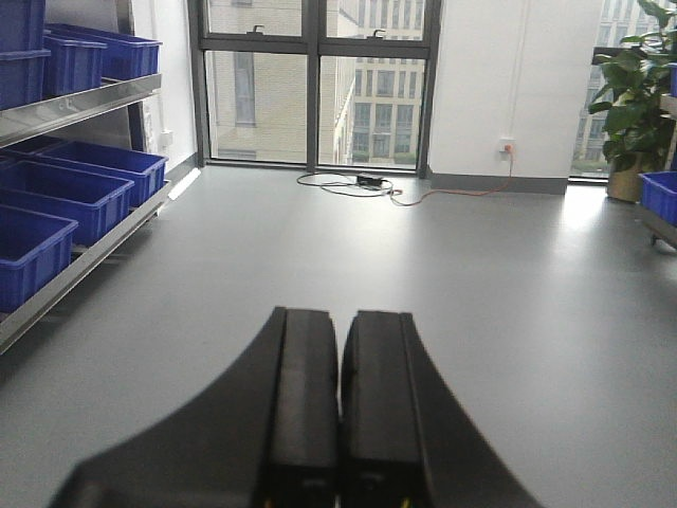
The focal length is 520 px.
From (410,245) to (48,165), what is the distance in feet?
5.454

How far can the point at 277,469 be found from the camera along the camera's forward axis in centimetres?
8.1

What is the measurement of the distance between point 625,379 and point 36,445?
5.472 feet

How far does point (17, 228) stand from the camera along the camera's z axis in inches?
67.41

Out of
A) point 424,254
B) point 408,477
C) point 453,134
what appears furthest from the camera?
point 453,134

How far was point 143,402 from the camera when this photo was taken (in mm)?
1460

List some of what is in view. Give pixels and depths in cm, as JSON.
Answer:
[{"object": "potted plant", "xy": [636, 102], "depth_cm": 322.3}]

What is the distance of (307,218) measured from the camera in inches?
115.11

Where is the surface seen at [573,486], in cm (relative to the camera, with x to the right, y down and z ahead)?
(56.3, 59.7, 122.6)

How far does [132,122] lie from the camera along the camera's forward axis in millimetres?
2648

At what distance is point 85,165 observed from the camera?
7.368 ft

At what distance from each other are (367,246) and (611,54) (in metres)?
2.277

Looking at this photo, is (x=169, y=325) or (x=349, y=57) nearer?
(x=169, y=325)

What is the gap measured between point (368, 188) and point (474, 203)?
694mm

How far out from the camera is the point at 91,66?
6.027ft

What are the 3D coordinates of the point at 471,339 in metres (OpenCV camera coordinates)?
(0.485, 0.379, 1.816)

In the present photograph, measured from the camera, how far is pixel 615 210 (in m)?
3.244

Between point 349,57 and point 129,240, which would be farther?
point 349,57
